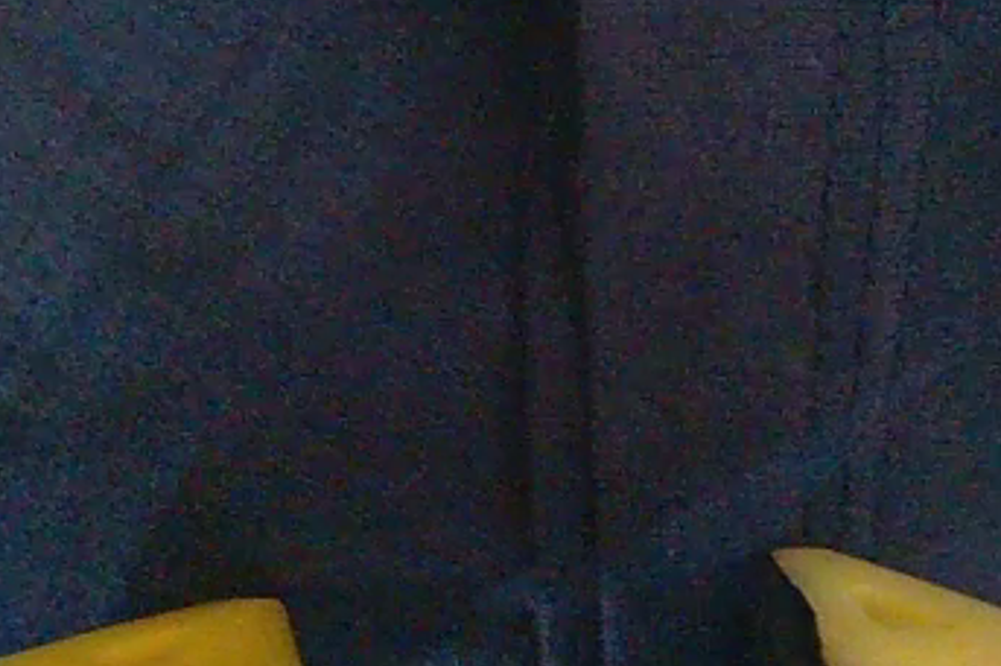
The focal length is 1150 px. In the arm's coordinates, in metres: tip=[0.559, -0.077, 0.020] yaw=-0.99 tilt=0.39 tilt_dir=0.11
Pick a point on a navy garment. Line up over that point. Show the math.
Navy garment: pixel (623, 42)
Going straight down, the gripper lands at: (511, 615)
Error right in the picture: about 0.009 m
Error up in the picture: about 0.046 m
Picture right, in the arm's axes = (cos(yaw), sin(yaw)) = (cos(-0.99), sin(-0.99)) = (0.549, -0.836)
Picture up, in the arm's axes = (-sin(yaw), cos(yaw)) = (0.836, 0.549)
Move = error right * picture right + error up * picture up = 0.009 * (0.549, -0.836) + 0.046 * (0.836, 0.549) = (0.043, 0.018) m
Goal = tip + move = (0.559, -0.077) + (0.043, 0.018) = (0.602, -0.059) m
Length of the move = sqrt(0.043^2 + 0.018^2) = 0.047 m
Lined up already (within 0.02 m)? 0.047 >= 0.02, so no
